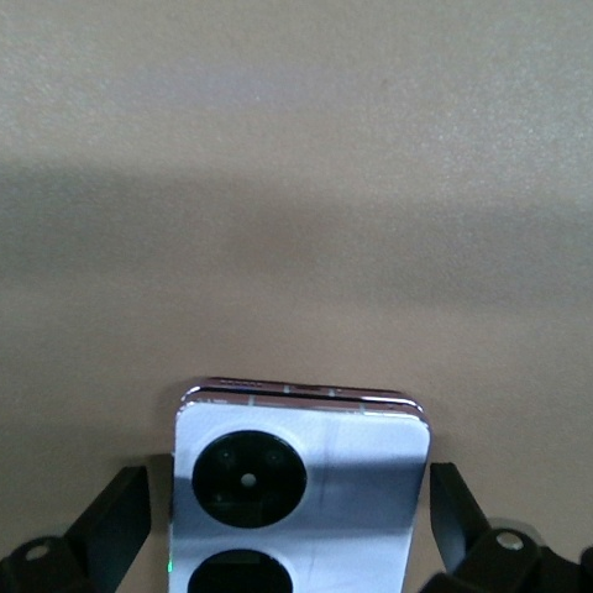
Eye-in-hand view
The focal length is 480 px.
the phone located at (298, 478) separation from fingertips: 32 mm
